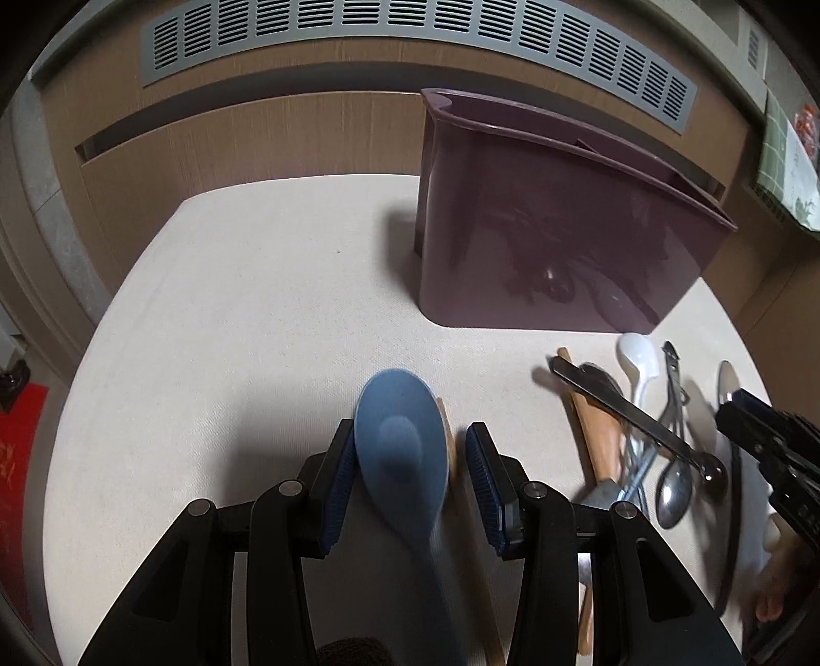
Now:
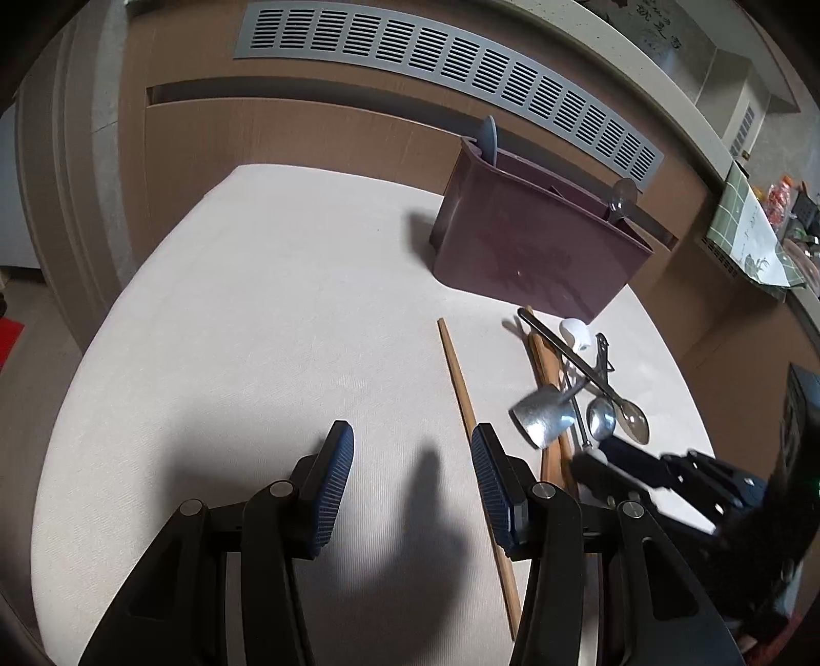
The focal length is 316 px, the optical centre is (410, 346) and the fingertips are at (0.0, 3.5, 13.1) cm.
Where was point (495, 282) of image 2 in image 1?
[514, 297]
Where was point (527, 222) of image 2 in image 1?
[542, 193]
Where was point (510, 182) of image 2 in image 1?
[505, 141]
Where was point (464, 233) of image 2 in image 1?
[453, 230]
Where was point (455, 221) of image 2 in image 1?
[433, 215]
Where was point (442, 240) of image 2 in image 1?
[422, 248]
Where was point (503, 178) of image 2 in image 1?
[492, 137]
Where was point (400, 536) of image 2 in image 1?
out of view
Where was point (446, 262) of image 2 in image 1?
[434, 283]
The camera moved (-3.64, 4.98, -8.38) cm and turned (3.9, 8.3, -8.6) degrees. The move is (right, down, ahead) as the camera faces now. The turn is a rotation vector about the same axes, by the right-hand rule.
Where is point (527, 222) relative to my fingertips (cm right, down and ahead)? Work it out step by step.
Match in image 1: (542, 193)
Lens distortion: too large to triangulate
Depth ≈ 20.2 cm
Right of the camera ≈ 8.3 cm
Down from the camera ≈ -8.9 cm
From the fingertips = (right, down, depth) - fingertips = (8.3, -8.9, 20.2) - (0.0, 3.5, 13.1) = (8.3, -12.4, 7.1) cm
Between the fingers? no
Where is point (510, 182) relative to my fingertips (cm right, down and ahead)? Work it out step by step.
Match in image 1: (505, 141)
Lens distortion: too large to triangulate
Depth ≈ 17.9 cm
Right of the camera ≈ 6.5 cm
Down from the camera ≈ -10.7 cm
From the fingertips = (right, down, depth) - fingertips = (6.5, -10.7, 17.9) - (0.0, 3.5, 13.1) = (6.5, -14.2, 4.8) cm
Between the fingers? no
